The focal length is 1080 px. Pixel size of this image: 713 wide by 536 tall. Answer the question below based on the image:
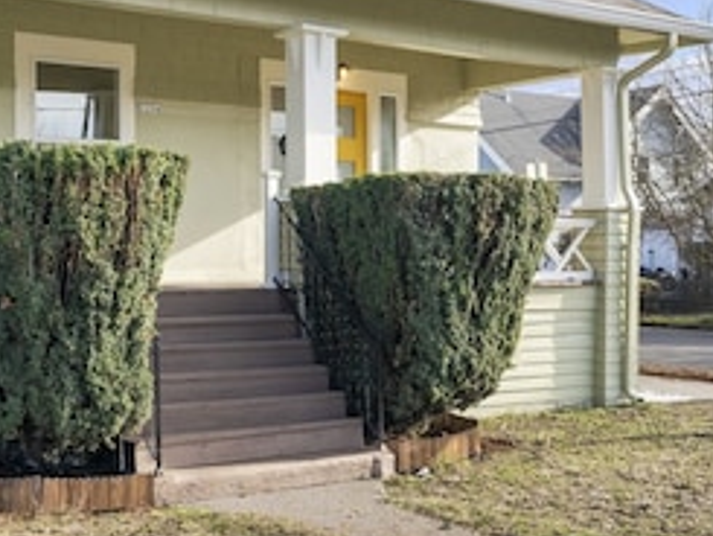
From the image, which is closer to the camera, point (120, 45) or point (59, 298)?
point (59, 298)

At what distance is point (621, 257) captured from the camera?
402 inches

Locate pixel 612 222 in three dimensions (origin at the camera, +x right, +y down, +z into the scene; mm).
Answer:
(2398, -425, 10156)

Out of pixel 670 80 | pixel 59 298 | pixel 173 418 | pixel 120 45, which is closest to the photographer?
pixel 59 298

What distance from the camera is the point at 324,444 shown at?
722 centimetres

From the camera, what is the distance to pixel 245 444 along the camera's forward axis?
6.94m

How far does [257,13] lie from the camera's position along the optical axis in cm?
835

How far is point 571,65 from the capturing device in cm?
1032

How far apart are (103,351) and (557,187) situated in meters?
3.50

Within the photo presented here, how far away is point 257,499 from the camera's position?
649 cm

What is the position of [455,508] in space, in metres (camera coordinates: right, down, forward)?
(0.57, 1.38, 6.23)

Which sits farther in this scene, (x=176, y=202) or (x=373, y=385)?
(x=373, y=385)

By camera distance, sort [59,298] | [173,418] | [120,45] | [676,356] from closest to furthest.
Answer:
[59,298] → [173,418] → [120,45] → [676,356]

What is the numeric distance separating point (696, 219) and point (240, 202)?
17.1 meters

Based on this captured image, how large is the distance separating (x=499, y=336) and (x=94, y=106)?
427 centimetres

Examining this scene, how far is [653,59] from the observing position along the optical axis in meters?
10.4

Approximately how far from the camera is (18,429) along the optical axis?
5886mm

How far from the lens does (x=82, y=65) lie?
9.27 metres

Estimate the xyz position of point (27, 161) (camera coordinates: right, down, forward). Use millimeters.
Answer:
(-1715, -555, 5627)

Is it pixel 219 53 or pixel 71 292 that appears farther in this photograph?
pixel 219 53

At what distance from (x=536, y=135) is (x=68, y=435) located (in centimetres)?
2969

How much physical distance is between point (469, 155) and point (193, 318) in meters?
5.07

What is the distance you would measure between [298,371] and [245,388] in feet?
1.57
